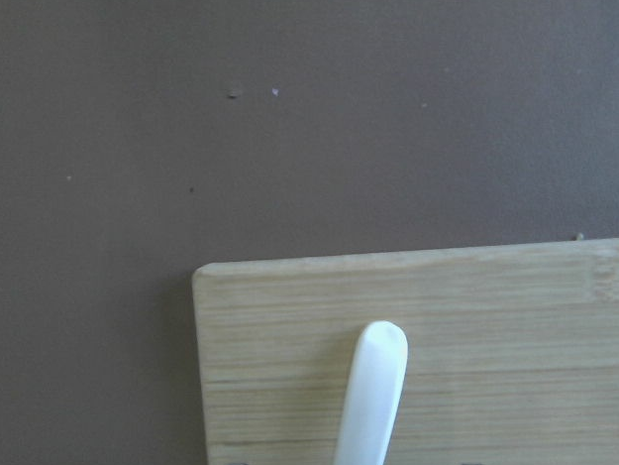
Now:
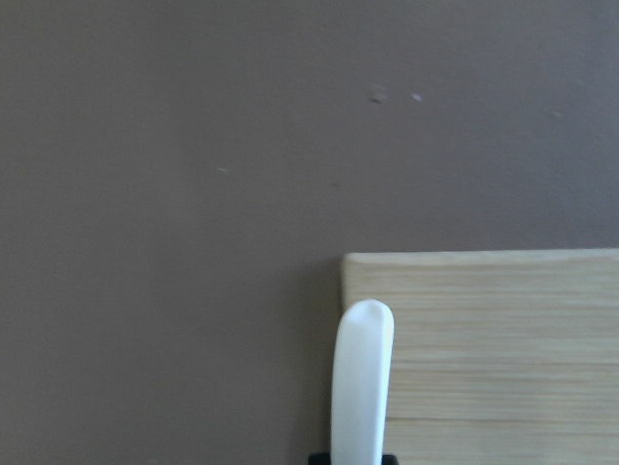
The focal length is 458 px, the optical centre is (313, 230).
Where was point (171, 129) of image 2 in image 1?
[9, 134]
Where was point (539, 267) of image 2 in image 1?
[398, 272]
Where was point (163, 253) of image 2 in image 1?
[8, 271]
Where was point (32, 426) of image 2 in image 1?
out of view
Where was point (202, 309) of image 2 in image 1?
[54, 331]
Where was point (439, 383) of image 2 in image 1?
[299, 401]
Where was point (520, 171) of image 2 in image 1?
[384, 168]
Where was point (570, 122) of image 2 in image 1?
[433, 115]
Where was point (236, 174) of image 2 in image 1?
[82, 182]
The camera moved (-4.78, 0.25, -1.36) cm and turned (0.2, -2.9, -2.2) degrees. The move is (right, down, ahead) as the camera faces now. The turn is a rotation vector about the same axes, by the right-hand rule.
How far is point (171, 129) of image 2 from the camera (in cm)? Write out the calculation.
Same point in image 1: (9, 134)
Lens distortion: small
Without the rotation = (9, 134) rotated by (-0.2, 2.9, 2.2) degrees = (45, 128)
Parallax in x = 45 - 171 = -126 px
Pixels from centre = 45 - 313 = -268 px
Depth = (focal length × move right - pixels from centre × move ahead) / parallax = (458 × (-4.78) - (-268) × (-1.36)) / (-126) = (-2189.24 - 364.48) / (-126) = -2553.72 / (-126) = 20.3 cm
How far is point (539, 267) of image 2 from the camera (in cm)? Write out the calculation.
Same point in image 1: (398, 272)
Lens distortion: small
Without the rotation = (398, 272) rotated by (-0.2, 2.9, 2.2) degrees = (421, 278)
Parallax in x = 421 - 539 = -118 px
Pixels from centre = 421 - 313 = 108 px
Depth = (focal length × move right - pixels from centre × move ahead) / parallax = (458 × (-4.78) - 108 × (-1.36)) / (-118) = (-2189.24 - (-146.88)) / (-118) = -2042.36 / (-118) = 17.3 cm
